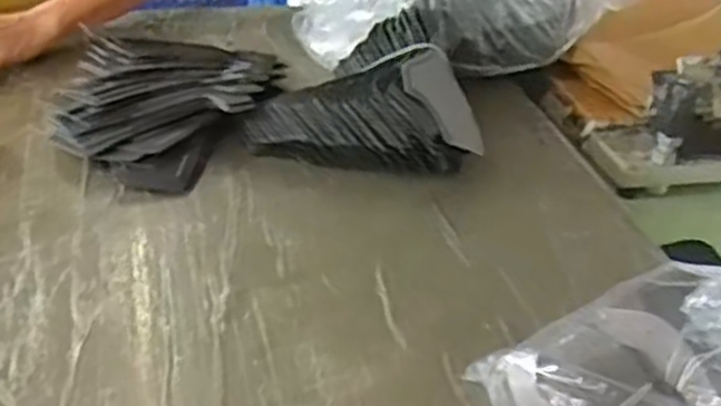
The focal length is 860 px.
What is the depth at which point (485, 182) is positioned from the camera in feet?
2.895

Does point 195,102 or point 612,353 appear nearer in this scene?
point 612,353

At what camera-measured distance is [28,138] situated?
0.916 metres

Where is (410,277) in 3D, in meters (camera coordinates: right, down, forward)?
(0.045, 0.066, 0.763)

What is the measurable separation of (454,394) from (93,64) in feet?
1.836

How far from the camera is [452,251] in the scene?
0.797 meters

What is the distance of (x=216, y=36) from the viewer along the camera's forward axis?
1155 mm

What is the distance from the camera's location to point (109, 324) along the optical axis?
0.692 meters

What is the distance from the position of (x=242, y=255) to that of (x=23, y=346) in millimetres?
192

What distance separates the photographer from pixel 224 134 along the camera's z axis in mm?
924

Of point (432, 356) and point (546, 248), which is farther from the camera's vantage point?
point (546, 248)

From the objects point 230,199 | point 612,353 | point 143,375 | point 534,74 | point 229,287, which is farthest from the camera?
point 534,74

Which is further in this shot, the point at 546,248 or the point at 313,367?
the point at 546,248

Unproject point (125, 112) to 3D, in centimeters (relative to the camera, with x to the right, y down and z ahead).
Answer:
(-23.7, -9.2, 88.6)

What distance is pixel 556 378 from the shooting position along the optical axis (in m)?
0.555

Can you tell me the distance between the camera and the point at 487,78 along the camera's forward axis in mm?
1077

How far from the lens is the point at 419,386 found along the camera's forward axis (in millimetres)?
654

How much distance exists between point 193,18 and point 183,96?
34.6 cm

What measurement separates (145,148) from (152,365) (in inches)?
11.17

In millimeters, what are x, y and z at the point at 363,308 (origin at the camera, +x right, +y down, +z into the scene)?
(3, 89, 725)

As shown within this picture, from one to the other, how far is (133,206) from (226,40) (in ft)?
1.261

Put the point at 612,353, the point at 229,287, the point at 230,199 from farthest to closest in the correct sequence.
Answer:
1. the point at 230,199
2. the point at 229,287
3. the point at 612,353

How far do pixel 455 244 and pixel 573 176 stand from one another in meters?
0.168
